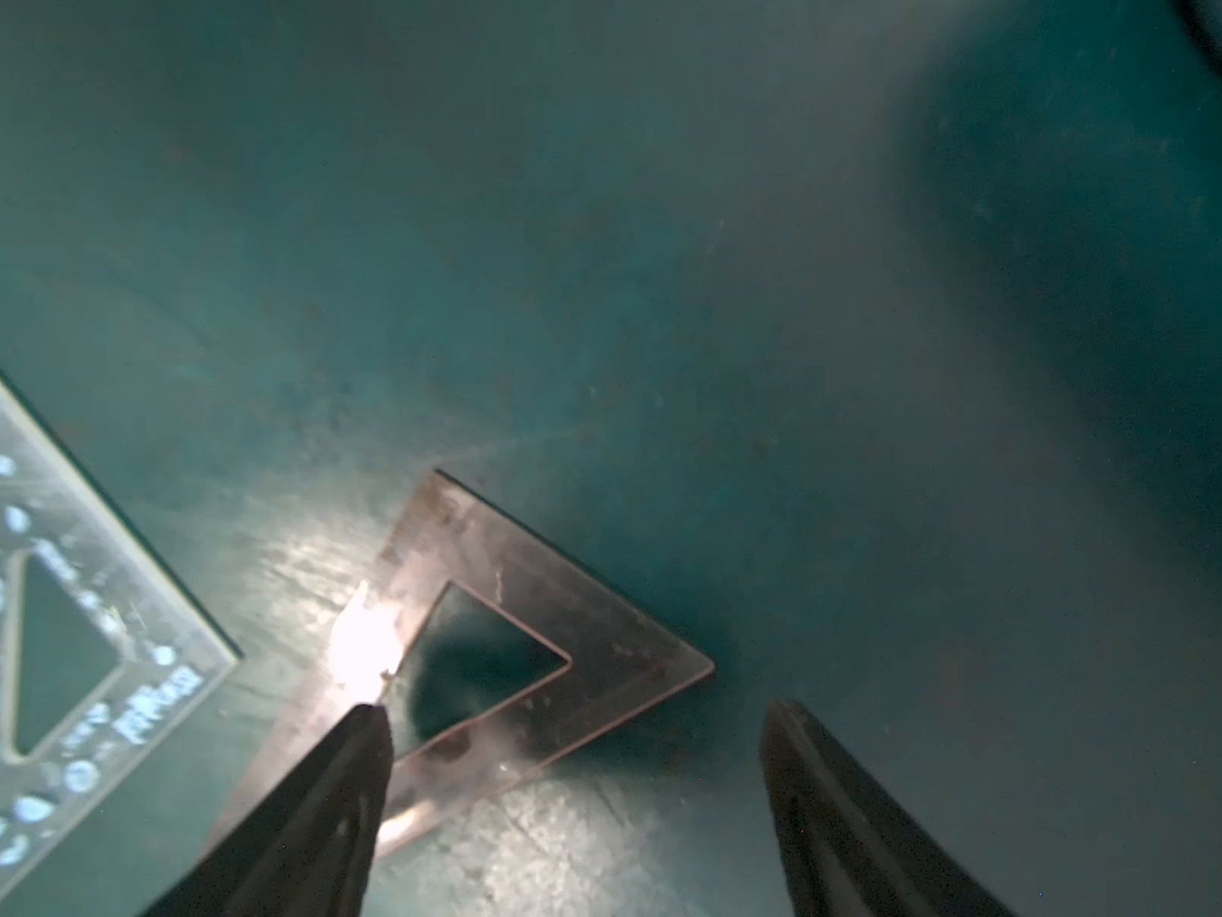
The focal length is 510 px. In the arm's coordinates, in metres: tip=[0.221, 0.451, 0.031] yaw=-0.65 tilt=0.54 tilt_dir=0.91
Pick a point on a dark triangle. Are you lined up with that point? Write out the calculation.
Dark triangle: at (528, 572)
Going straight down, the gripper lands at: (560, 701)
Offset right in the image ≈ -0.008 m
Offset up in the image ≈ 0.027 m
Image right, in the arm's axes = (cos(yaw), sin(yaw)) = (cos(-0.65), sin(-0.65)) = (0.796, -0.605)
Image up, in the arm's axes = (-sin(yaw), cos(yaw)) = (0.605, 0.796)
Move = offset right · image right + offset up · image up = -0.008 · (0.796, -0.605) + 0.027 · (0.605, 0.796) = (0.010, 0.026) m
Goal = tip + move = (0.221, 0.451) + (0.010, 0.026) = (0.231, 0.477) m
Distance to move = √(0.010² + 0.026²) = 0.028 m
Lined up (within 0.02 m)? 0.028 ≥ 0.02, so no
